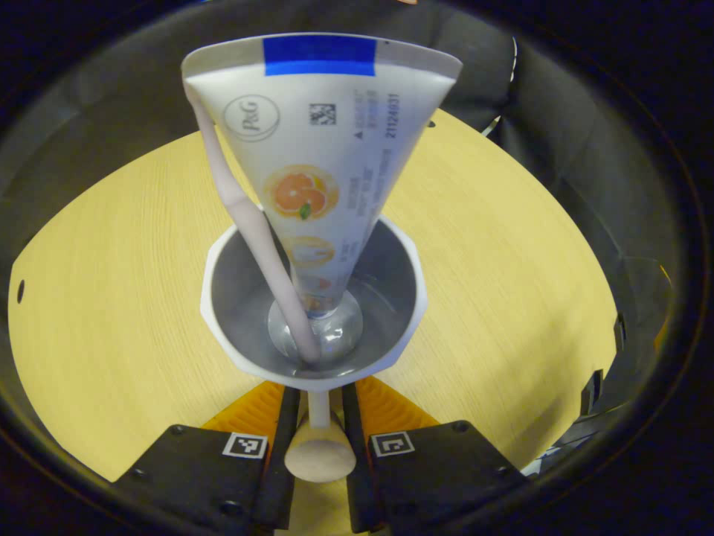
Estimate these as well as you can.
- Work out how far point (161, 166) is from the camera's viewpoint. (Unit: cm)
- Roughly 23.4 centimeters.
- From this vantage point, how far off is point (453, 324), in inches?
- 8.0 inches.
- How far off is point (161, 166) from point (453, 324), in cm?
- roughly 44.4 centimeters
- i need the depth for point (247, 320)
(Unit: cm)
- About 10.6 centimeters from the camera.
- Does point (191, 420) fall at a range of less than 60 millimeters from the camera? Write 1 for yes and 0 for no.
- 0
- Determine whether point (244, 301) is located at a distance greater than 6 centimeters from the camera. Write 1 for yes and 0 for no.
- 1
